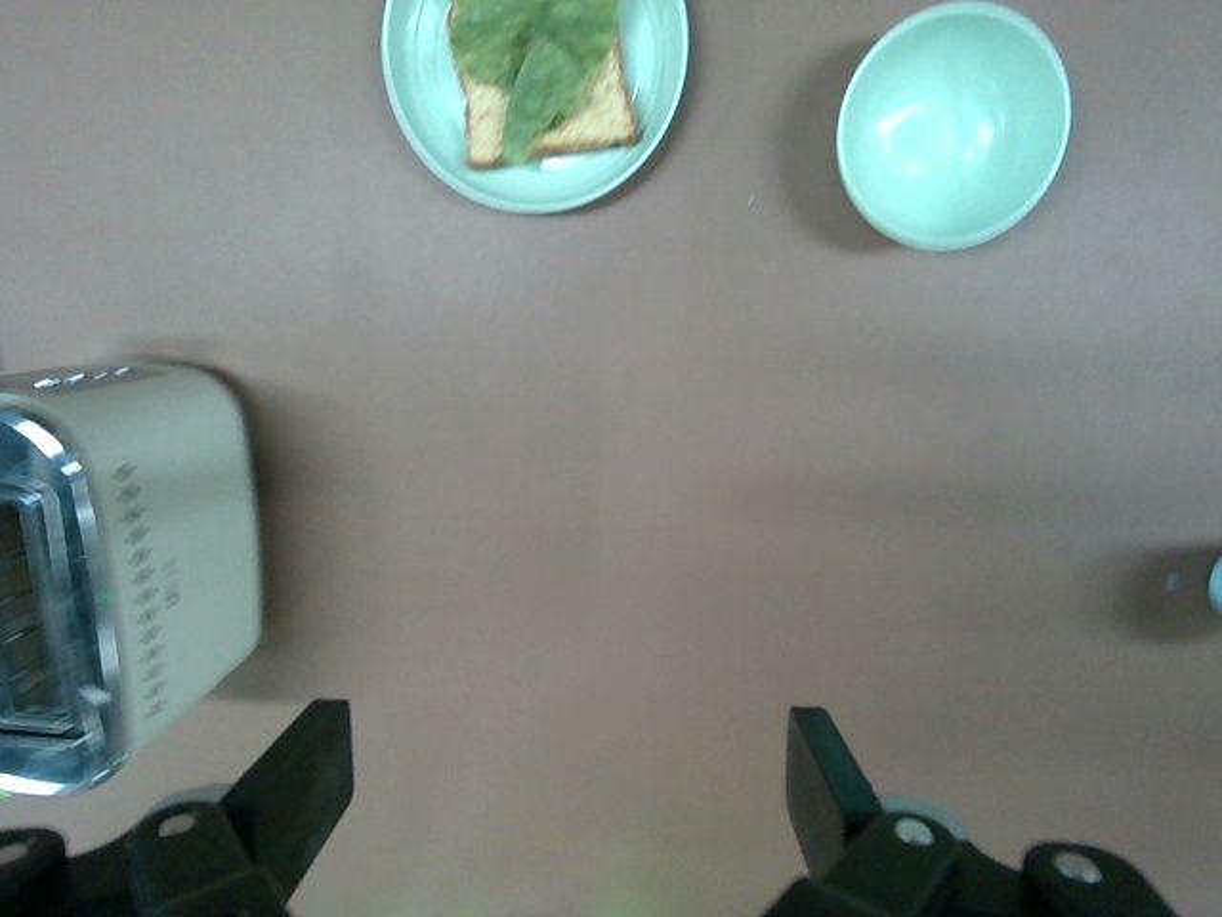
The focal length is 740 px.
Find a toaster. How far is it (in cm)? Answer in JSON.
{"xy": [128, 520], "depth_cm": 44.0}
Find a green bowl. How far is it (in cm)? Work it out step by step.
Pixel: (951, 132)
Opposite edges: (839, 126), (1068, 126)
Size in pixels = 1068 - 839 = 229 px
Physical size ≈ 13.3 cm
Depth = focal length × physical size / size in pixels = 740 × 13.3 / 229 = 43.0 cm
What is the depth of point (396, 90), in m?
0.483
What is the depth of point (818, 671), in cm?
59.0
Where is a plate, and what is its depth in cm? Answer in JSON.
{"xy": [417, 65], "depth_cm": 49.1}
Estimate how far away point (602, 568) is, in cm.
58.3
